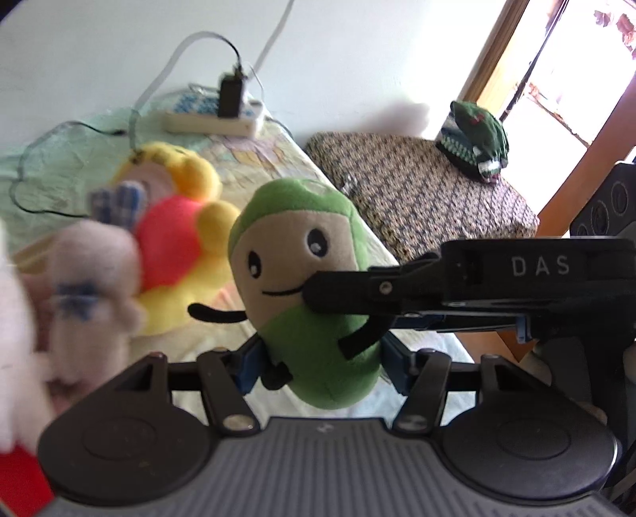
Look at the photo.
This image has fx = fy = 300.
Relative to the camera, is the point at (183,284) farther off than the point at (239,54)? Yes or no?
no
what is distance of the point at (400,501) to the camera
0.038 m
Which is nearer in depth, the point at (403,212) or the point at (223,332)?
the point at (223,332)
